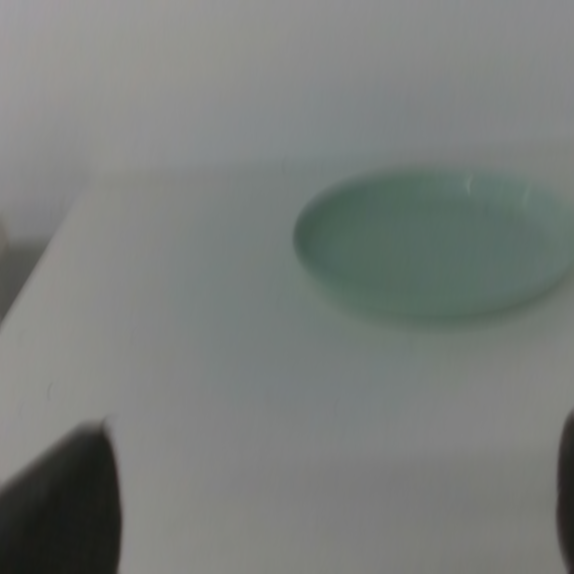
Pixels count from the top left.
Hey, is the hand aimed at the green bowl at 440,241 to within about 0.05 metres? No
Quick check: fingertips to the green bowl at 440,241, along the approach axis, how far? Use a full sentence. The axial distance from the jaws to the green bowl at 440,241 is 0.360 metres.
